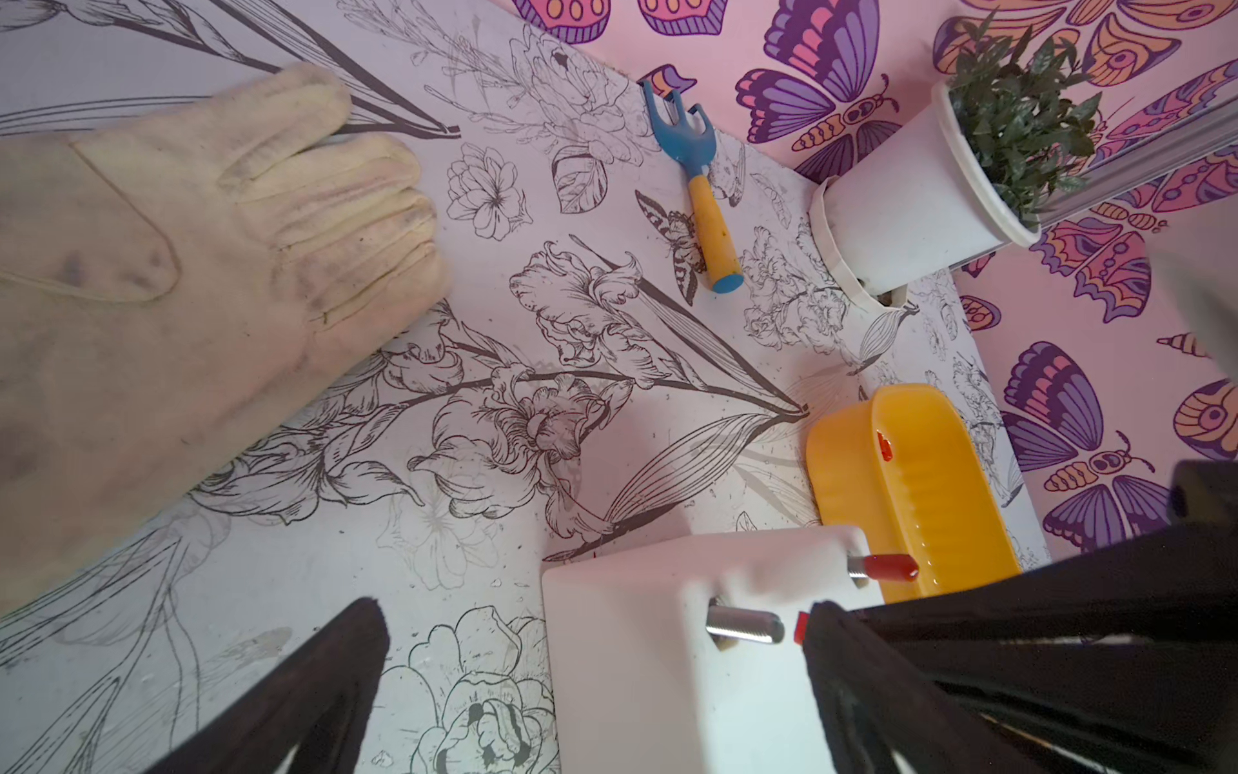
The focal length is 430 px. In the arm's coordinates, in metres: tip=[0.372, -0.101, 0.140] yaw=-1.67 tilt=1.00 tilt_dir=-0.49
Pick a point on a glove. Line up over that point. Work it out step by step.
Glove: at (216, 262)
Spot straight below the gripper: (452, 605)
Offset right in the picture ~ -0.118 m
Offset up in the picture ~ 0.126 m
Picture right, in the arm's axes = (cos(yaw), sin(yaw)) = (cos(-1.67), sin(-1.67)) = (-0.099, -0.995)
Picture up, in the arm's axes = (-sin(yaw), cos(yaw)) = (0.995, -0.099)
Move = offset right * picture right + offset up * picture up = -0.118 * (-0.099, -0.995) + 0.126 * (0.995, -0.099) = (0.137, 0.105) m
New position = tip + move = (0.372, -0.101) + (0.137, 0.105) = (0.509, 0.004) m
Length of the move = sqrt(0.137**2 + 0.105**2) = 0.173 m
Lined up before moving (within 0.02 m)? 0.173 >= 0.02, so no
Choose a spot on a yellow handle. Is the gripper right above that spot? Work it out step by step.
Yellow handle: at (711, 227)
Spot straight below the gripper: (452, 605)
Offset right in the picture ~ 0.169 m
Offset up in the picture ~ 0.262 m
Picture right, in the arm's axes = (cos(yaw), sin(yaw)) = (cos(-1.67), sin(-1.67)) = (-0.099, -0.995)
Picture up, in the arm's axes = (-sin(yaw), cos(yaw)) = (0.995, -0.099)
Move = offset right * picture right + offset up * picture up = 0.169 * (-0.099, -0.995) + 0.262 * (0.995, -0.099) = (0.244, -0.194) m
New position = tip + move = (0.372, -0.101) + (0.244, -0.194) = (0.616, -0.295) m
Length of the move = sqrt(0.244**2 + (-0.194)**2) = 0.312 m
Lined up (within 0.02 m)? 0.312 >= 0.02, so no
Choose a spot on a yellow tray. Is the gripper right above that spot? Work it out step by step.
Yellow tray: at (917, 498)
Spot straight below the gripper: (452, 605)
Offset right in the picture ~ 0.417 m
Offset up in the picture ~ 0.078 m
Picture right, in the arm's axes = (cos(yaw), sin(yaw)) = (cos(-1.67), sin(-1.67)) = (-0.099, -0.995)
Picture up, in the arm's axes = (-sin(yaw), cos(yaw)) = (0.995, -0.099)
Move = offset right * picture right + offset up * picture up = 0.417 * (-0.099, -0.995) + 0.078 * (0.995, -0.099) = (0.036, -0.423) m
New position = tip + move = (0.372, -0.101) + (0.036, -0.423) = (0.408, -0.524) m
Length of the move = sqrt(0.036**2 + (-0.423)**2) = 0.425 m
Lined up (within 0.02 m)? 0.425 >= 0.02, so no
